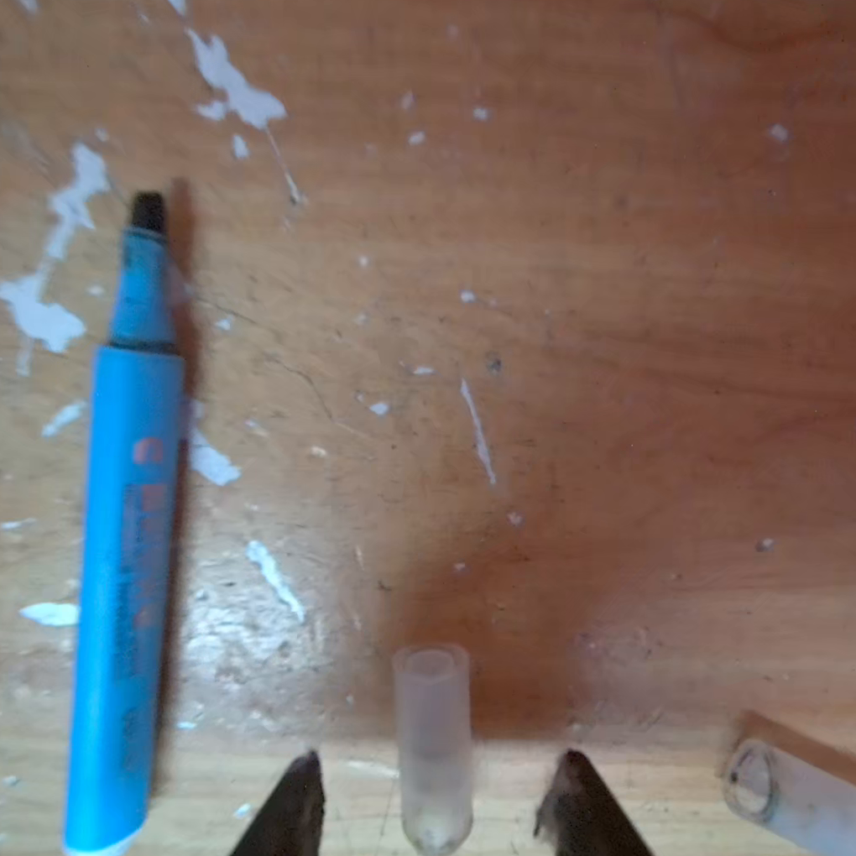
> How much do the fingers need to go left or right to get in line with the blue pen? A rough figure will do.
left 6 cm
